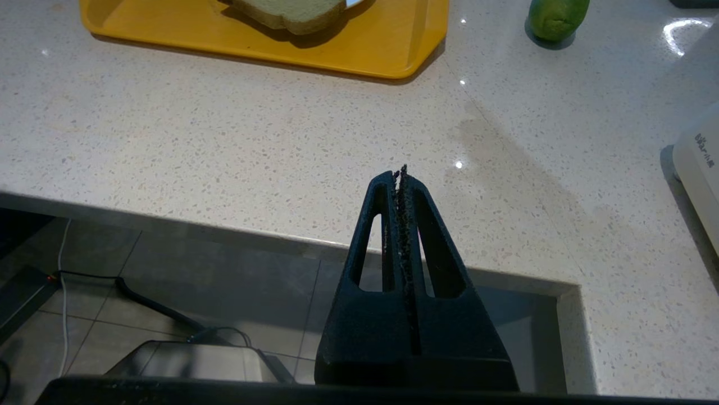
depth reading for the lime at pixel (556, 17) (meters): 0.411
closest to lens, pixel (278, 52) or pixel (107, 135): pixel (107, 135)
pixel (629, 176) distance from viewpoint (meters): 0.345
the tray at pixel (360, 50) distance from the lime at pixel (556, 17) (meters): 0.230
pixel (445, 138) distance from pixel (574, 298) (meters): 0.180
